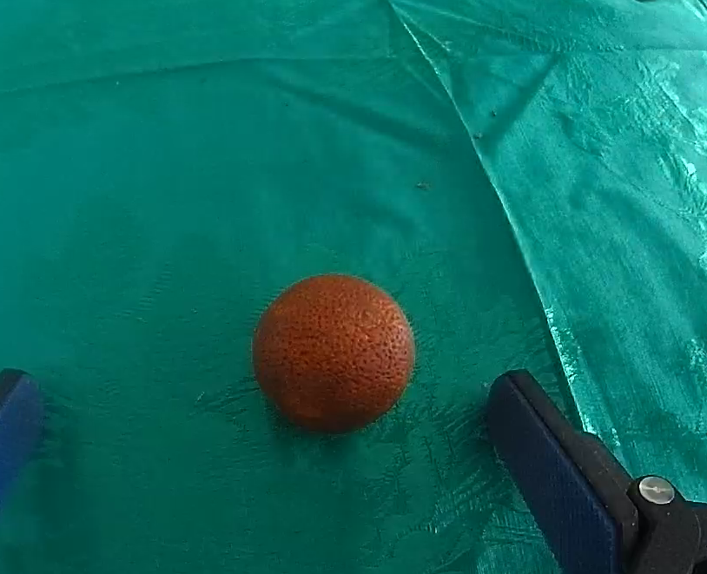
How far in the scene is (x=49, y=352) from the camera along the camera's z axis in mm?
113

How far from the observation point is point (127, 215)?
136mm

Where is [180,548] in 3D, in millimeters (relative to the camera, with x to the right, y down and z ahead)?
(-33, 55, 98)

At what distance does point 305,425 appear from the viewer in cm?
10.3

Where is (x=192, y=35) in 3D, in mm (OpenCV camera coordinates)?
(-59, -94, 179)

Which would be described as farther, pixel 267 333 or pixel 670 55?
pixel 670 55

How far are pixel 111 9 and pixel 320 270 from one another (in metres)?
0.15

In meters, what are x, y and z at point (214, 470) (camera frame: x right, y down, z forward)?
(-0.028, 0.040, 0.107)

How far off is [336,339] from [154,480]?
50mm

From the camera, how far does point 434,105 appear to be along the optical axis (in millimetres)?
172

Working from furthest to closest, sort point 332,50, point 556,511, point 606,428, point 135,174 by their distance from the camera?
1. point 332,50
2. point 135,174
3. point 606,428
4. point 556,511

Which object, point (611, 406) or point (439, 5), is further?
point (439, 5)

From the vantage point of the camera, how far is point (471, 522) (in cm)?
10.9

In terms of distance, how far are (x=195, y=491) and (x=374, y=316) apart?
52 millimetres

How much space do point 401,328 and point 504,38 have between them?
0.15 meters

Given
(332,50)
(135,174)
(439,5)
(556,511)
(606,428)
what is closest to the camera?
(556,511)

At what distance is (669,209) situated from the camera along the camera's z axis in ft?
0.54

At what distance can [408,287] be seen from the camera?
0.14 m

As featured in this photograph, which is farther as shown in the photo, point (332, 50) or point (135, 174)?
point (332, 50)

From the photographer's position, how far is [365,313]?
4.00 inches

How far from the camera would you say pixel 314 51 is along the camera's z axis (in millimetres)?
180

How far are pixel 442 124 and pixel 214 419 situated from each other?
0.12 metres
